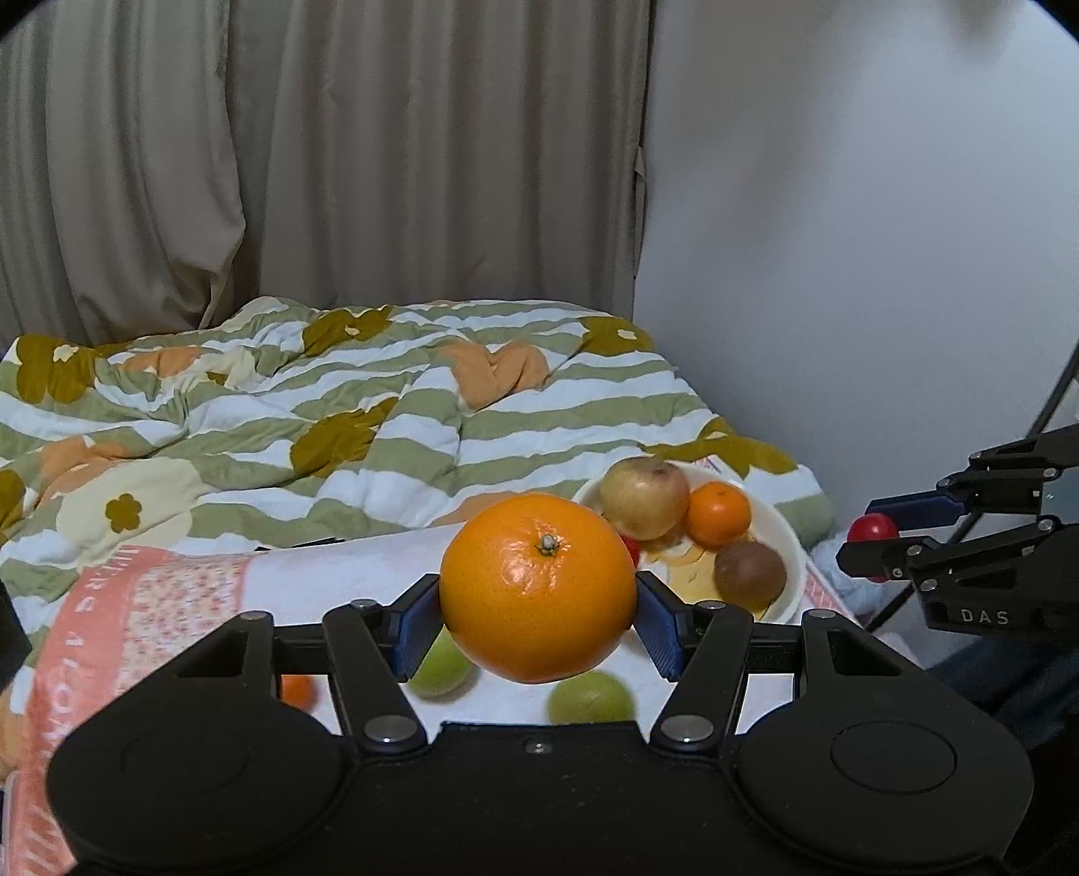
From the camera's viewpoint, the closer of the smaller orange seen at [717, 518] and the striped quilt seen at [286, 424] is the smaller orange.
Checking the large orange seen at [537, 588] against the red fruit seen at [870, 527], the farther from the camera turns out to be the red fruit.
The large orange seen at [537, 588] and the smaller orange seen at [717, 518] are 310 millimetres apart.
